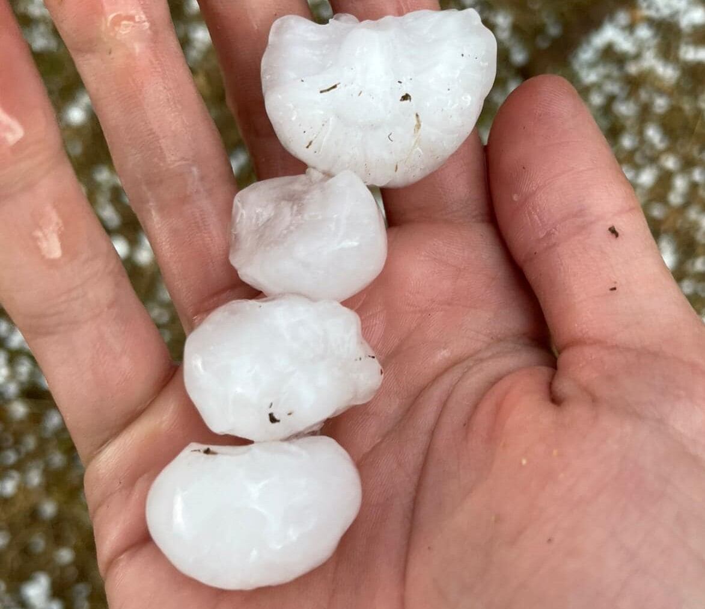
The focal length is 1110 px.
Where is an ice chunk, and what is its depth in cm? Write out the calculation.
Position in the image: (378, 91)
Edges: (265, 102), (492, 78)
Size in the image = √((492 − 265)² + (102 − 78)²) = 228 px
Physical size ≈ 4.0 cm
Distance from the camera = focal length × physical size ÷ size in the image = 1110 × 4.0 ÷ 228 = 19.5 cm
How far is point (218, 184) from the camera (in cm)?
20.8
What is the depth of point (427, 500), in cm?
18.4
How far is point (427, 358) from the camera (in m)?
0.199
